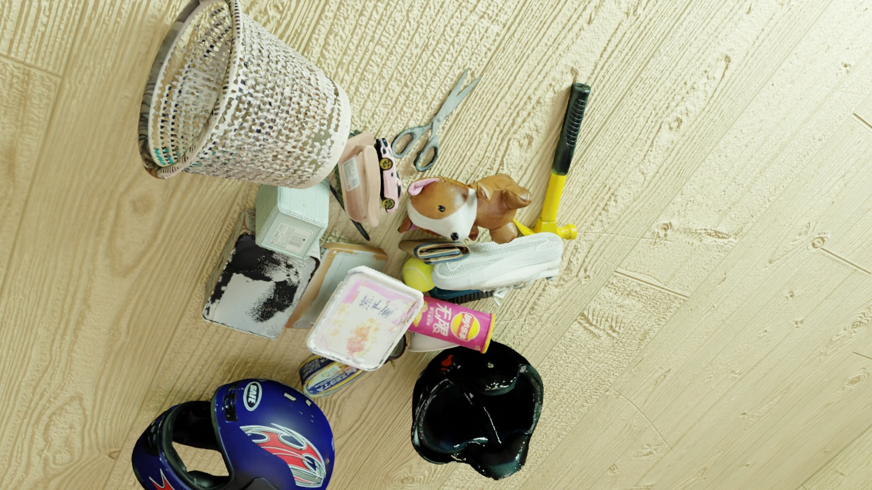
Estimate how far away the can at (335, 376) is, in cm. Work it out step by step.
Edges: (298, 371), (364, 372)
Actual span parallel to the image plane ~ 12.2 cm
Span in pixels = sqrt((364 - 298)**2 + (372 - 371)**2) = 66 px
Focal length ~ 630 px
Depth = focal length * actual span / span in pixels = 630 * 12.2 / 66 = 116.5 cm
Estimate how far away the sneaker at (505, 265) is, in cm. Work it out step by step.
Edges: (431, 279), (561, 259)
Actual span parallel to the image plane ~ 22.6 cm
Span in pixels = sqrt((561 - 431)**2 + (279 - 259)**2) = 132 px
Depth = focal length * actual span / span in pixels = 630 * 22.6 / 132 = 107.9 cm
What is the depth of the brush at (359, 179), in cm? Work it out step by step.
Edges: (359, 133), (372, 227)
Actual span parallel to the image plane ~ 14.0 cm
Span in pixels = sqrt((372 - 359)**2 + (227 - 133)**2) = 95 px
Depth = focal length * actual span / span in pixels = 630 * 14.0 / 95 = 92.8 cm
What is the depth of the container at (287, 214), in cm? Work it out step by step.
Edges: (294, 188), (294, 257)
Actual span parallel to the image plane ~ 9.9 cm
Span in pixels = 257 - 188 = 69 px
Depth = focal length * actual span / span in pixels = 630 * 9.9 / 69 = 90.4 cm
